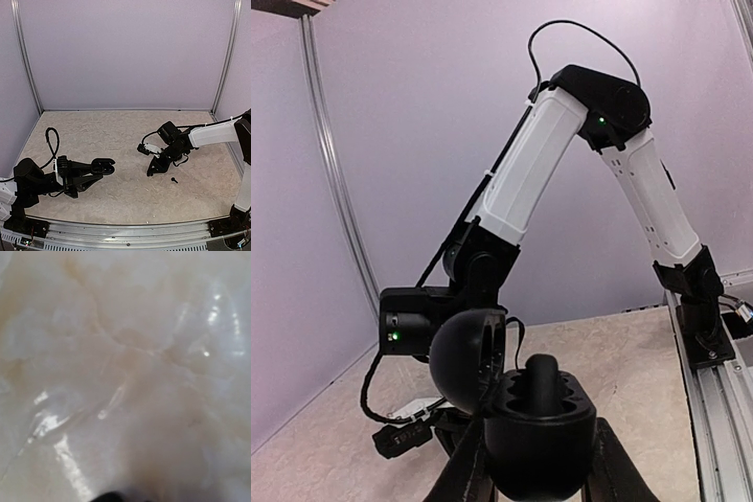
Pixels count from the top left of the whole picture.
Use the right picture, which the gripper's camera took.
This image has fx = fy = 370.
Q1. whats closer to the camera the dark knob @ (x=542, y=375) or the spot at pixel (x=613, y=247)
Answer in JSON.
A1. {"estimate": "dark knob @ (x=542, y=375)"}

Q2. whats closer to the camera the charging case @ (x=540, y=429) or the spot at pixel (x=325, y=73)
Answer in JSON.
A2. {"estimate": "charging case @ (x=540, y=429)"}

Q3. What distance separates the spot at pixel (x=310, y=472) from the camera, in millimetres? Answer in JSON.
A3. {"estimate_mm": 440}

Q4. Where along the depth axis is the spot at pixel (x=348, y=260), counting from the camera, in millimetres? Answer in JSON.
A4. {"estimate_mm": 929}

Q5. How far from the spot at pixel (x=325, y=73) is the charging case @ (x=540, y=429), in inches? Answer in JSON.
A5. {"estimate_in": 41.6}

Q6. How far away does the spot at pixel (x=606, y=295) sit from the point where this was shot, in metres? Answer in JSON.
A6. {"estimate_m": 0.784}

